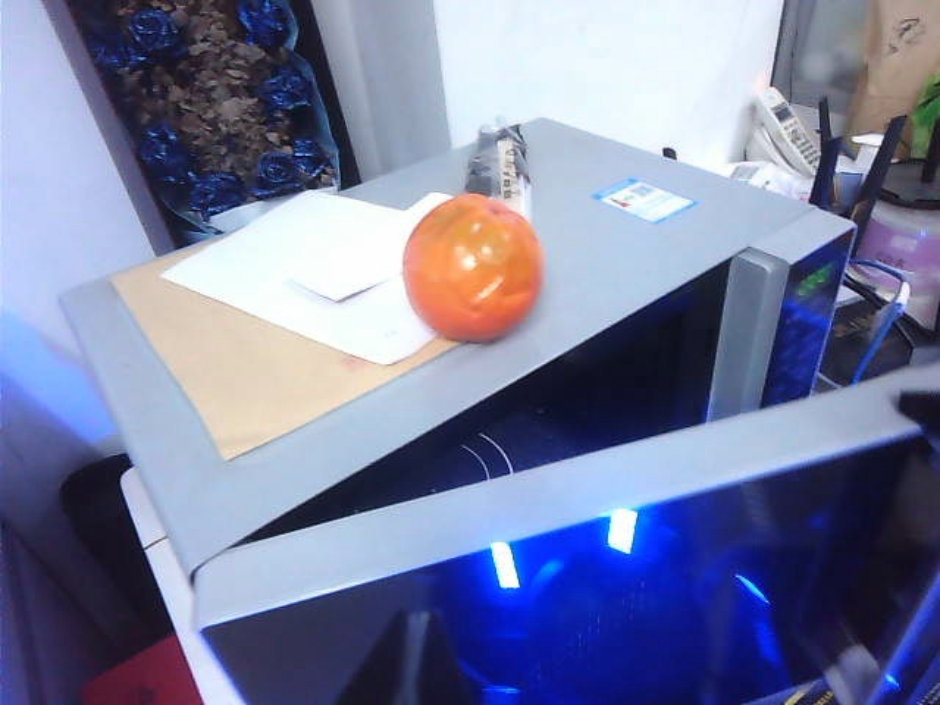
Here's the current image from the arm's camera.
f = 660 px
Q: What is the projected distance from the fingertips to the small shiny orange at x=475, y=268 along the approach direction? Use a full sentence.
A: The remaining forward travel before the fingers are even with the small shiny orange at x=475, y=268 is 24.8 centimetres.
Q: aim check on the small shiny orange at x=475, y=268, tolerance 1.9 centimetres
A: No.
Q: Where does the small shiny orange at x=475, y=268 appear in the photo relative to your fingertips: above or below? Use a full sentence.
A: In the photo, the small shiny orange at x=475, y=268 is above the fingertips.
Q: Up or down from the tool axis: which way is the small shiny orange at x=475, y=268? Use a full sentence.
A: In the gripper frame, the vertical direction toward the small shiny orange at x=475, y=268 is down.
